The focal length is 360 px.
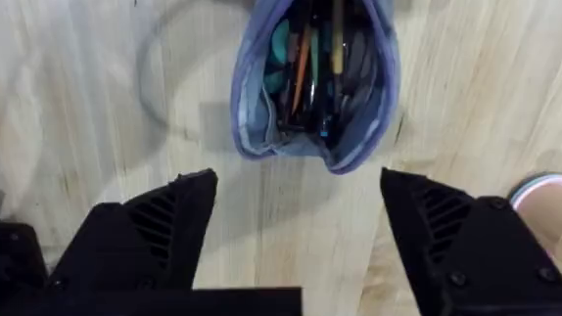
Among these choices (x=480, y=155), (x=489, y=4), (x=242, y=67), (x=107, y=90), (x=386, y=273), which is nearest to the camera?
(x=242, y=67)

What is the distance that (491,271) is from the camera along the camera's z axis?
114 mm

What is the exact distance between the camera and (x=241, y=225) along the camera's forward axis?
1.326ft

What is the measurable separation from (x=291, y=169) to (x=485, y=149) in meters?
0.20

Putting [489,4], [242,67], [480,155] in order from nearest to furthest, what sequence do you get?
[242,67]
[489,4]
[480,155]

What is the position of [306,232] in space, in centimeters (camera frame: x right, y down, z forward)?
(3.0, 8.5, 40.9)

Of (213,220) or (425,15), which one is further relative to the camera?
(213,220)

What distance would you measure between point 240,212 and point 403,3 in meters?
0.26

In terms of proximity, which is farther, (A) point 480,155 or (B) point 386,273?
(B) point 386,273

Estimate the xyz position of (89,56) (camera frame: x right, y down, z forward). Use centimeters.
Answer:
(-16.7, -8.9, 31.9)

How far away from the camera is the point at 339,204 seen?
0.39 metres

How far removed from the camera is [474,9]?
0.986 feet

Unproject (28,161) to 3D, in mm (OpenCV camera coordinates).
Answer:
(-250, 4, 367)

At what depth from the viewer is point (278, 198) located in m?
0.39

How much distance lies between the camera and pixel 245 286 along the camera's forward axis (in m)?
0.45

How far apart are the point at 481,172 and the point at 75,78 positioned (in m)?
0.41

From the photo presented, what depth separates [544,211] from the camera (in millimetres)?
348

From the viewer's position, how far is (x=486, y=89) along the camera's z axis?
33.3 cm

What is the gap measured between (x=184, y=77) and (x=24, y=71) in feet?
0.46

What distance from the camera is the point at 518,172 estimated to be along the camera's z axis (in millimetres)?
375

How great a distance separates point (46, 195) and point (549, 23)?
0.51 metres

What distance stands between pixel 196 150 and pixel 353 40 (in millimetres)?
186

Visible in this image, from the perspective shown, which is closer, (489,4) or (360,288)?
(489,4)
